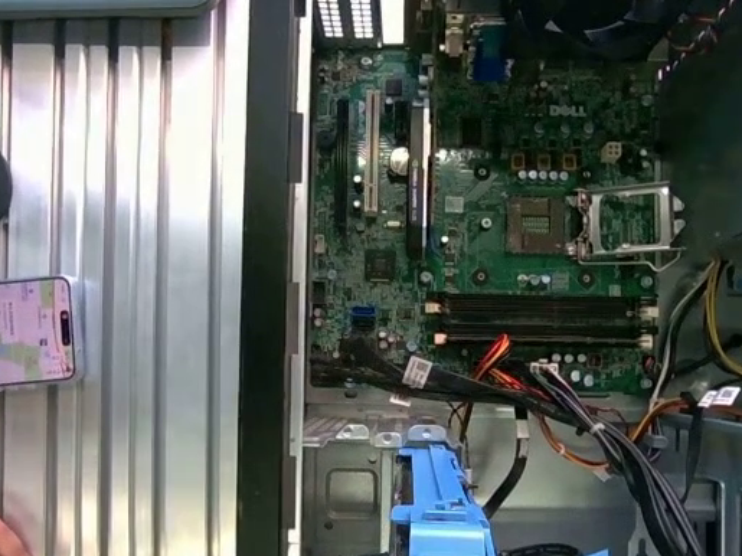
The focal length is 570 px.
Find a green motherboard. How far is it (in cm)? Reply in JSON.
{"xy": [530, 137], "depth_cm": 40.8}
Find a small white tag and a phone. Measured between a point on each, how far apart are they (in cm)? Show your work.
Small white tag: at (415, 375), depth ~ 33.1 cm
Phone: at (12, 332), depth ~ 40.9 cm
Difference in the image plane ~ 29.1 cm
Depth difference = 40.9 - 33.1 = 7.8 cm
Distance = sqrt(difference in the image plane**2 + depth difference**2) = sqrt(29.1**2 + 7.8**2) = 30.1 cm
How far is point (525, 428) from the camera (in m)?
0.358
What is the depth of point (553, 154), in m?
0.408
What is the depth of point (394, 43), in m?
0.409
